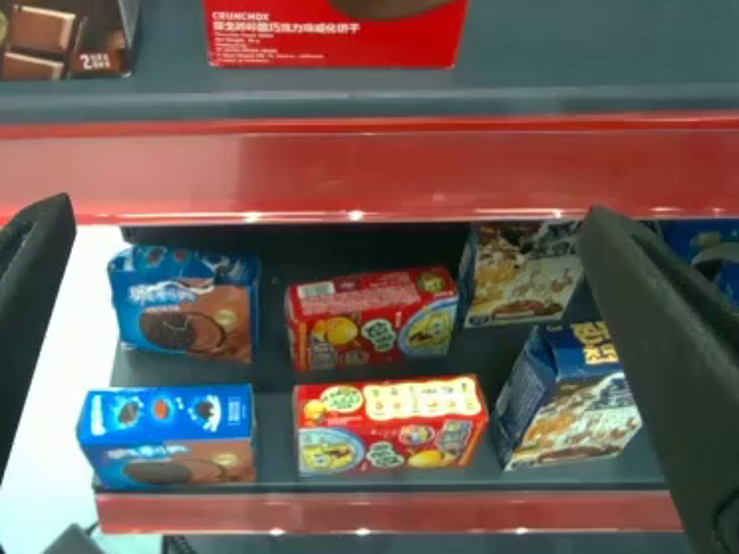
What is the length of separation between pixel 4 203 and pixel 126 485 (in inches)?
12.58

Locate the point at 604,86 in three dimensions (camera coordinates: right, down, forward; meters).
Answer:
(0.079, -0.065, 0.233)

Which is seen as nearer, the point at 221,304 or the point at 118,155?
the point at 118,155

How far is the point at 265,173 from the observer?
22.0cm

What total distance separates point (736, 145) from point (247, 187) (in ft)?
0.55

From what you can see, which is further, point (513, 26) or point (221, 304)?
point (221, 304)

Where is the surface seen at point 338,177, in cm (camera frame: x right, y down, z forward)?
(-1.1, -3.4, 22.5)

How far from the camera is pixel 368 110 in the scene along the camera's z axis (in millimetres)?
219

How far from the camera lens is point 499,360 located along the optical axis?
59.2 centimetres

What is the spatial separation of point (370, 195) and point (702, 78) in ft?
0.40

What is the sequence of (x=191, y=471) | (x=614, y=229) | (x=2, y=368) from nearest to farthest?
1. (x=2, y=368)
2. (x=614, y=229)
3. (x=191, y=471)

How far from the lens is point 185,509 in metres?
0.49

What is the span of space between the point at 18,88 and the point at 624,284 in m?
0.20

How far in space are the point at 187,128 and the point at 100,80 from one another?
0.126ft

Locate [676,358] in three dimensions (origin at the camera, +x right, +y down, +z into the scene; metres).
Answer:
(0.045, 0.012, 0.105)

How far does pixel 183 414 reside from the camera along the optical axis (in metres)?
0.44

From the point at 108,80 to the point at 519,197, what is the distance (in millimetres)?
150

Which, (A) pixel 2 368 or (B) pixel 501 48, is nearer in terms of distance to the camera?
(A) pixel 2 368

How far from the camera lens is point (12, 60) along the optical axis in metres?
0.20

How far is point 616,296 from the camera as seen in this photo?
0.399ft

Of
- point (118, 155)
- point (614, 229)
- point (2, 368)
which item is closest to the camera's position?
point (2, 368)

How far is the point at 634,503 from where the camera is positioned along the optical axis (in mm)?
550

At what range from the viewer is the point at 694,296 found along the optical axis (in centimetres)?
11.0
